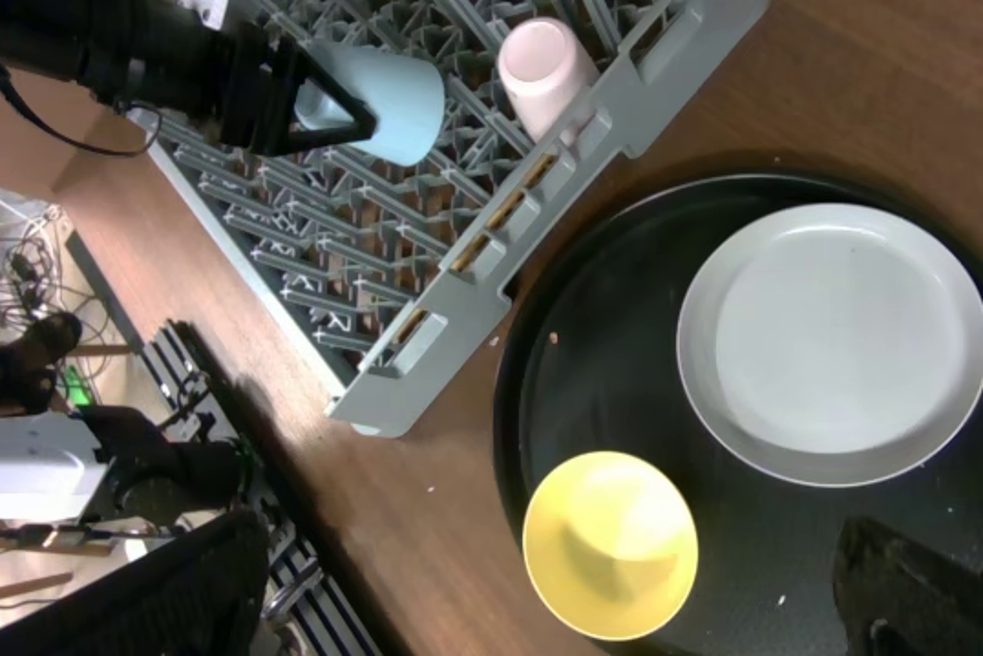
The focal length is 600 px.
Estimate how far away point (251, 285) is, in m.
0.566
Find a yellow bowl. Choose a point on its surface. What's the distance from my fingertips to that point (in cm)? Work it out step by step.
Where the fingertips would meet: pixel (545, 543), depth ≈ 9.5 cm
Yellow bowl: pixel (611, 536), depth ≈ 43.4 cm
Forward = object depth - fingertip depth = 43.4 - 9.5 = 33.9 cm
Right of the fingertips ≈ 4.8 cm
Down from the fingertips ≈ 11.9 cm
Straight-line distance = √(forward² + right² + down²) = √(33.9² + 4.8² + 11.9²) = 36.2 cm
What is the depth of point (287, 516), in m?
0.529
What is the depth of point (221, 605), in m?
0.083
